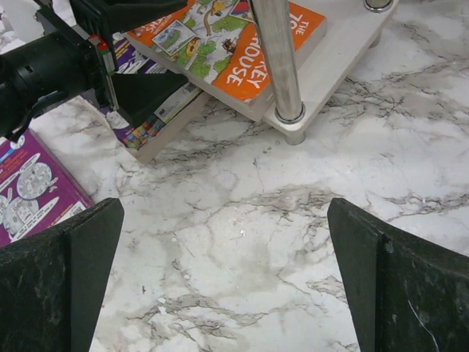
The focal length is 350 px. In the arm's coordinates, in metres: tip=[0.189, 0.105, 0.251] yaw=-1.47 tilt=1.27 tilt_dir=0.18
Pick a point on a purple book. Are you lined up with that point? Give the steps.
Purple book: pixel (18, 194)
Going straight down, the gripper lands at: (288, 262)
Gap right in the image ≈ -0.341 m
Gap up in the image ≈ 0.095 m
Image right, in the arm's axes = (cos(yaw), sin(yaw)) = (cos(-1.47), sin(-1.47)) = (0.101, -0.995)
Image up, in the arm's axes = (-sin(yaw), cos(yaw)) = (0.995, 0.101)
Move = gap right × image right + gap up × image up = -0.341 × (0.101, -0.995) + 0.095 × (0.995, 0.101) = (0.060, 0.349) m
Target = tip + move = (0.189, 0.105) + (0.060, 0.349) = (0.249, 0.454) m
Distance to move = √(0.060² + 0.349²) = 0.354 m
Lined up (within 0.02 m)? 0.354 ≥ 0.02, so no
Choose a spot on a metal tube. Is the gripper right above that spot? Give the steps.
Metal tube: pixel (272, 34)
Going straight down, the gripper lands at: (288, 262)
Gap right in the image ≈ 0.020 m (as if seen from straight overhead; perspective puts the point's pixel left of the landing spot)
Gap up in the image ≈ 0.131 m
Image right, in the arm's axes = (cos(yaw), sin(yaw)) = (cos(-1.47), sin(-1.47)) = (0.101, -0.995)
Image up, in the arm's axes = (-sin(yaw), cos(yaw)) = (0.995, 0.101)
Move = gap right × image right + gap up × image up = 0.020 × (0.101, -0.995) + 0.131 × (0.995, 0.101) = (0.132, -0.007) m
Target = tip + move = (0.189, 0.105) + (0.132, -0.007) = (0.321, 0.098) m
Distance to move = √(0.132² + (-0.007)²) = 0.132 m
Lined up (within 0.02 m)? 0.132 ≥ 0.02, so no
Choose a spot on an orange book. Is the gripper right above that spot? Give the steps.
Orange book: pixel (202, 41)
Going straight down, the gripper lands at: (288, 262)
Gap right in the image ≈ -0.067 m
Gap up in the image ≈ 0.226 m
Image right, in the arm's axes = (cos(yaw), sin(yaw)) = (cos(-1.47), sin(-1.47)) = (0.101, -0.995)
Image up, in the arm's axes = (-sin(yaw), cos(yaw)) = (0.995, 0.101)
Move = gap right × image right + gap up × image up = -0.067 × (0.101, -0.995) + 0.226 × (0.995, 0.101) = (0.218, 0.089) m
Target = tip + move = (0.189, 0.105) + (0.218, 0.089) = (0.407, 0.194) m
Distance to move = √(0.218² + 0.089²) = 0.235 m
Lined up (within 0.02 m)? 0.235 ≥ 0.02, so no
